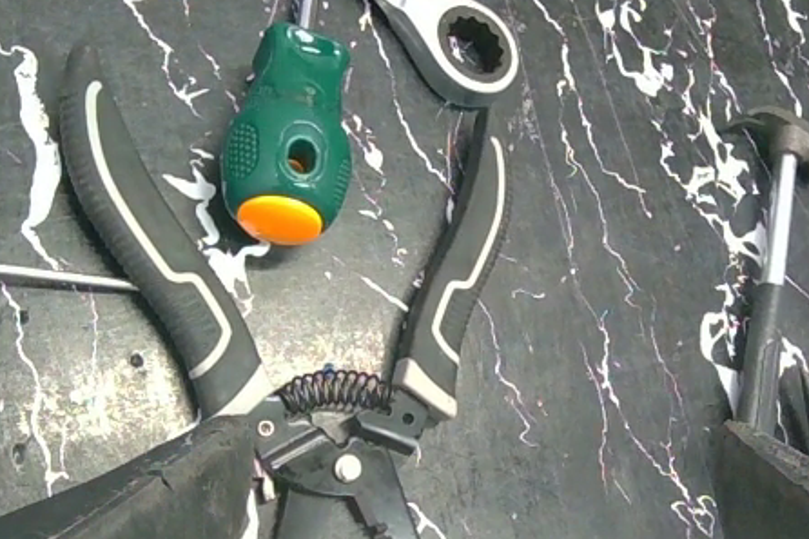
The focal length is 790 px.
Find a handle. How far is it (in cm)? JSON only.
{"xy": [124, 204], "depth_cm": 19.2}
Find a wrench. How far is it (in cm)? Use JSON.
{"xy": [456, 35], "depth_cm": 27.3}
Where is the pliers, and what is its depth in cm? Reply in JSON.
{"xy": [327, 461], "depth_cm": 21.2}
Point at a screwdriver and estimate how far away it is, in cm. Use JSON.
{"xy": [283, 146], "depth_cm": 19.7}
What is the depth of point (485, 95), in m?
0.264
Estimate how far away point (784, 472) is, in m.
0.114
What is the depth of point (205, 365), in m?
0.197
